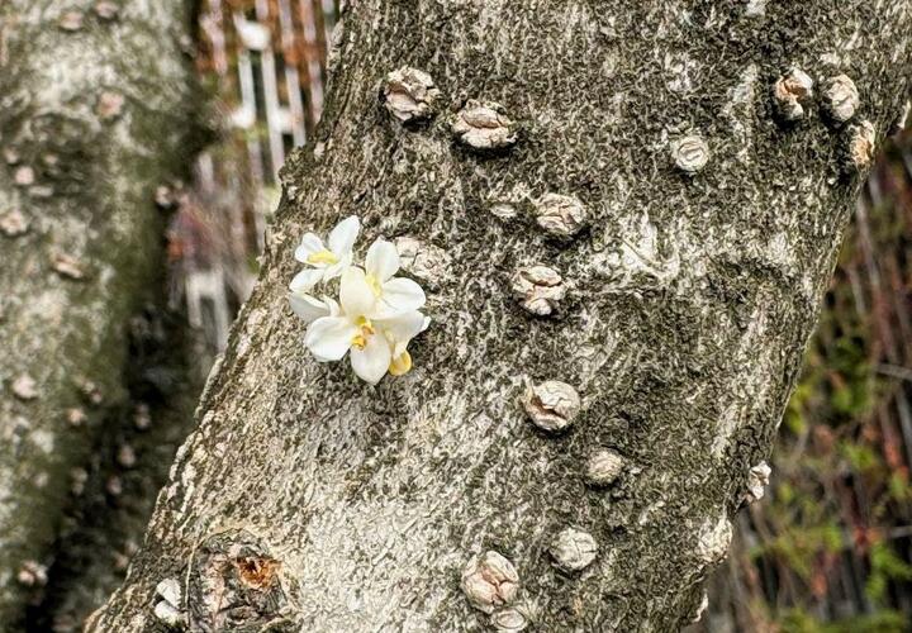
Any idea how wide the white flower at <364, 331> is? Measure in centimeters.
1.9 centimeters.

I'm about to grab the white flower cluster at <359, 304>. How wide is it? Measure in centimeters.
2.0 centimeters.

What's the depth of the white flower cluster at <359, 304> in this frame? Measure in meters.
0.245 meters.

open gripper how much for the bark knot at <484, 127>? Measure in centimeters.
1.1 centimeters.

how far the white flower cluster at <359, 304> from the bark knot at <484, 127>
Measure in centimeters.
3.6 centimeters.

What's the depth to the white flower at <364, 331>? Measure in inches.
9.6 inches.

